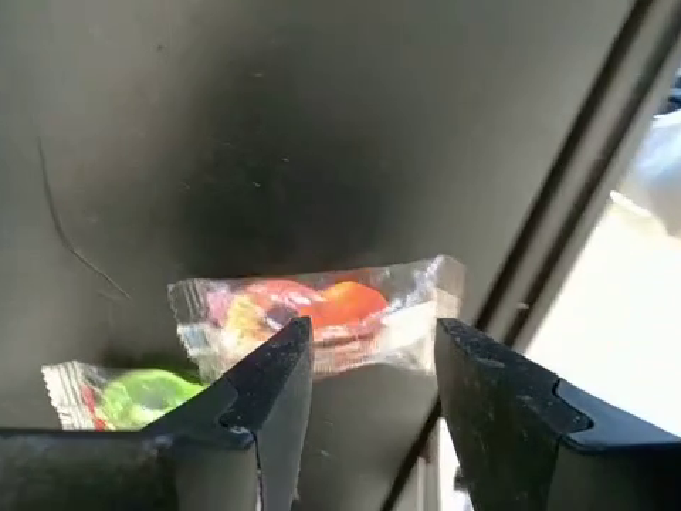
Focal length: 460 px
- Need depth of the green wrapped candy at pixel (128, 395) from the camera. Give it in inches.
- 5.2 in
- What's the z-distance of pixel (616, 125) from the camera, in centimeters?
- 14.7 cm
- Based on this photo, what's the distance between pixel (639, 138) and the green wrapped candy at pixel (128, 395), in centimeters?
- 17.7 cm
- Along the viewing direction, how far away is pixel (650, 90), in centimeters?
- 14.5 cm
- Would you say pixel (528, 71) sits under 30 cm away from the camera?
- yes
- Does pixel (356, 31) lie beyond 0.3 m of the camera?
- no
